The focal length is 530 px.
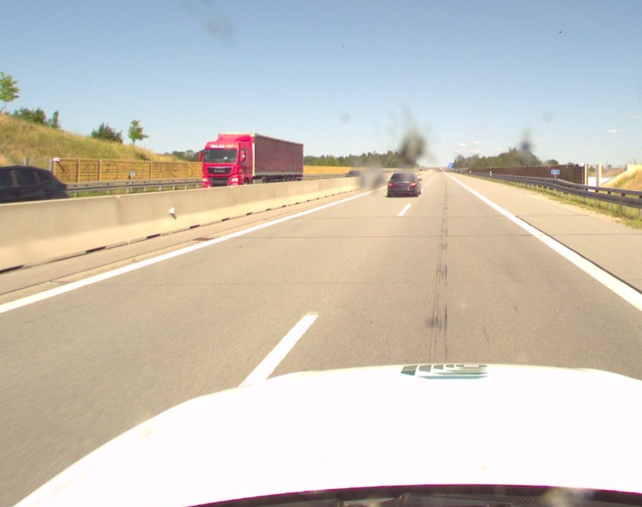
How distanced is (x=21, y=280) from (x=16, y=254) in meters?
1.00

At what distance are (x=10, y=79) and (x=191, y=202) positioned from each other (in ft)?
116

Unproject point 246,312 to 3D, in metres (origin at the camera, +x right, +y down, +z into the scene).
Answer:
(-0.72, 0.58, 6.16)

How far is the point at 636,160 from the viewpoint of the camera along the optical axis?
1188 inches

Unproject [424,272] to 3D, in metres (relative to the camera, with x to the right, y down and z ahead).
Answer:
(1.53, 0.28, 7.59)

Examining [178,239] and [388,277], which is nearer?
[388,277]

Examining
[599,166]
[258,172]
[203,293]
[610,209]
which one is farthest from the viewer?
[258,172]

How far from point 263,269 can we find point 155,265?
76.6 inches

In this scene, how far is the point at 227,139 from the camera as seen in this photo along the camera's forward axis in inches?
1479

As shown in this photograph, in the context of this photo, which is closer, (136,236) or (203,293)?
(203,293)

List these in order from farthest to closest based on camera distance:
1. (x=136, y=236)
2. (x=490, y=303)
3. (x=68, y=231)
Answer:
(x=136, y=236) > (x=68, y=231) > (x=490, y=303)

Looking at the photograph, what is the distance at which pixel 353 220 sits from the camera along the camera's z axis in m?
16.0

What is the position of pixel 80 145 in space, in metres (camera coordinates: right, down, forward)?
(-19.11, -9.10, 47.96)

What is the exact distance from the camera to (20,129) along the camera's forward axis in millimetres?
44708

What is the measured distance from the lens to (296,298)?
6582 mm

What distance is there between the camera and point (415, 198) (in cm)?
2706

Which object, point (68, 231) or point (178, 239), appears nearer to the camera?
point (68, 231)

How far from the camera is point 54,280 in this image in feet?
28.6

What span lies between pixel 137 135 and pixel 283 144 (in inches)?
630

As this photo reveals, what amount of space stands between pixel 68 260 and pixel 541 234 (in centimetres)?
917

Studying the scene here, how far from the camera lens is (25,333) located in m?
5.89

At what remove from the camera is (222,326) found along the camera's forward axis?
5.70 meters

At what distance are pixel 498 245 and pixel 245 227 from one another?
289 inches
